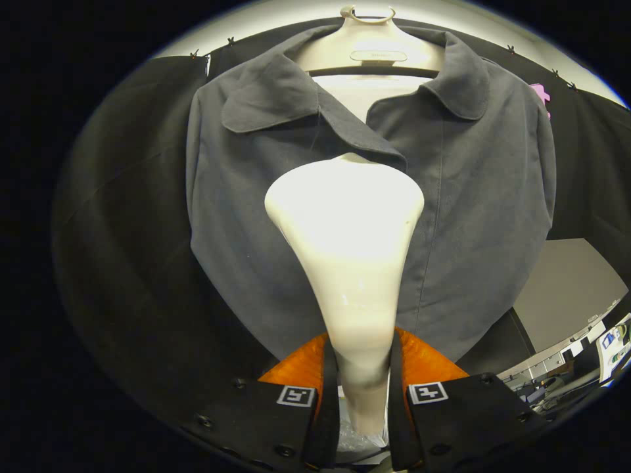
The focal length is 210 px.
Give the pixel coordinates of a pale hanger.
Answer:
[370, 56]

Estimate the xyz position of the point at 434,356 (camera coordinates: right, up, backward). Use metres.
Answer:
(0.058, -0.074, -0.081)

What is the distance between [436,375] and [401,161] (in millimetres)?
161

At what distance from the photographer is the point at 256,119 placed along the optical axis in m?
0.137

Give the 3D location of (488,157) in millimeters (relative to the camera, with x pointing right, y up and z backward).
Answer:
(146, 84, -127)

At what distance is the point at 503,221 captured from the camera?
0.150m

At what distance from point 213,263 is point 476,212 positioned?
0.272m

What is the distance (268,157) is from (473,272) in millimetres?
243

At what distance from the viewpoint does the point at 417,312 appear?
0.213 metres

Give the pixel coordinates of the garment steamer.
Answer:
(347,249)

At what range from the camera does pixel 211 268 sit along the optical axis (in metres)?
0.213

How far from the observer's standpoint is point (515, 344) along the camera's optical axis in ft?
0.599

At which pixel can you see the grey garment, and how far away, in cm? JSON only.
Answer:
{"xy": [475, 217], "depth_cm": 15.5}

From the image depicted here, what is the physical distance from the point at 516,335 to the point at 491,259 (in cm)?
21.9

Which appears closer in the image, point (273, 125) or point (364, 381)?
point (364, 381)

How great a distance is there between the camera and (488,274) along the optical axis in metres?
0.179

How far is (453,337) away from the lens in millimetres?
231

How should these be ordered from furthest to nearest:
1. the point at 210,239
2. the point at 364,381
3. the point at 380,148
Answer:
1. the point at 210,239
2. the point at 380,148
3. the point at 364,381

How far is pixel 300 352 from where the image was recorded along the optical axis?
0.104 metres
